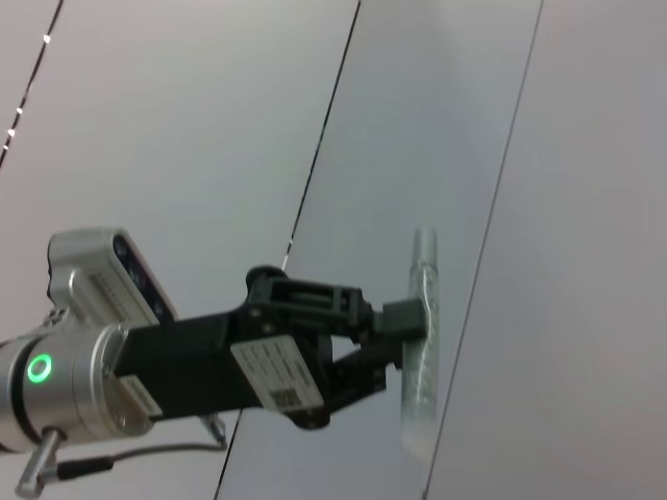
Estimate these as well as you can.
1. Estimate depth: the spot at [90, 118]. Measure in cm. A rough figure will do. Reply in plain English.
In this image, the depth of the spot at [90, 118] is roughly 85 centimeters.
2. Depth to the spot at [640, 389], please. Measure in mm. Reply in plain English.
From the viewpoint of this photo, the spot at [640, 389] is 476 millimeters away.
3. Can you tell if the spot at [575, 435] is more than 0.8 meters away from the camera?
nope
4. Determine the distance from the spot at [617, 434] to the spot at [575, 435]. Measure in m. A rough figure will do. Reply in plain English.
Between the spot at [617, 434] and the spot at [575, 435], the distance is 0.03 meters.
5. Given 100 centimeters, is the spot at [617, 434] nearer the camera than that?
yep
